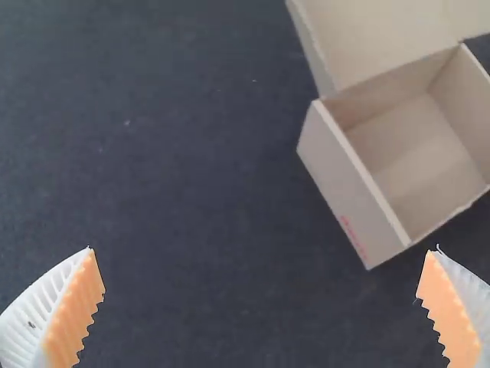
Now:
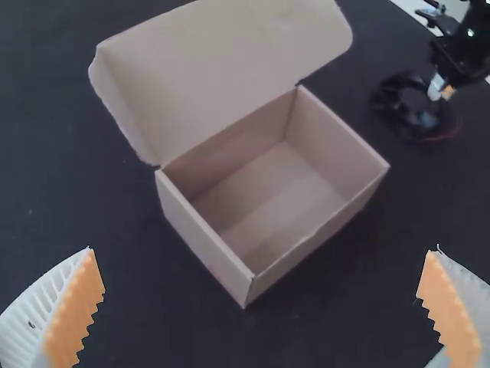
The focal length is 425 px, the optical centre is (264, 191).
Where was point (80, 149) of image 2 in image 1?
[199, 57]
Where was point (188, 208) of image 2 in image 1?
[348, 151]
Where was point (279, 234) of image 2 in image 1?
[415, 193]
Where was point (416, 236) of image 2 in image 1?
out of view
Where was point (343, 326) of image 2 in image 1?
hidden
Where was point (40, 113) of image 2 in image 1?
[152, 10]
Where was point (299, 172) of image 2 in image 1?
[440, 130]
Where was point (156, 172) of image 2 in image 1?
[314, 100]
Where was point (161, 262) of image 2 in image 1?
[287, 202]
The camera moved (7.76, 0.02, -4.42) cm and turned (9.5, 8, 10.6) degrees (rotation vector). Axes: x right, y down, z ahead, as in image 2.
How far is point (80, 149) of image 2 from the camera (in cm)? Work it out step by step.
Match in image 1: (199, 57)
Lens distortion: too large to triangulate
Depth by eye ≈ 45.8 cm
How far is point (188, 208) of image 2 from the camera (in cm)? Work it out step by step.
Match in image 1: (348, 151)
Lens distortion: small
With the camera's turn undone = (348, 151) rotated by (-9.5, -8, -10.6) degrees = (285, 212)
Disparity in x = 285 - 188 = 97 px
Pixels from centre = 285 - 264 = 21 px
Depth = (focal length · move right - pixels from centre · move ahead) / disparity = (425 · 7.76 - 21 · (-4.42)) / 97 = (3298 - (-92.82)) / 97 = 3390.82 / 97 = 35.0 cm
